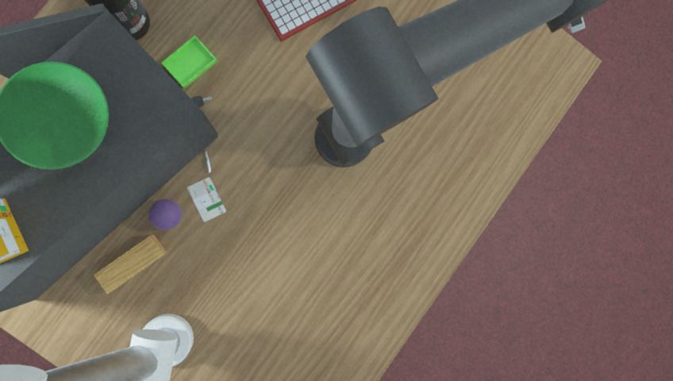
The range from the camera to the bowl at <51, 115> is 866 mm.
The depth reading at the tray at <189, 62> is 1158 mm.
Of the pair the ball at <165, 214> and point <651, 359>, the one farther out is point <651, 359>.
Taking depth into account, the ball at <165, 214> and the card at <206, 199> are 105 mm apart.
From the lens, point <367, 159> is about 1199 mm away.
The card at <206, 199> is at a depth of 1150 mm.
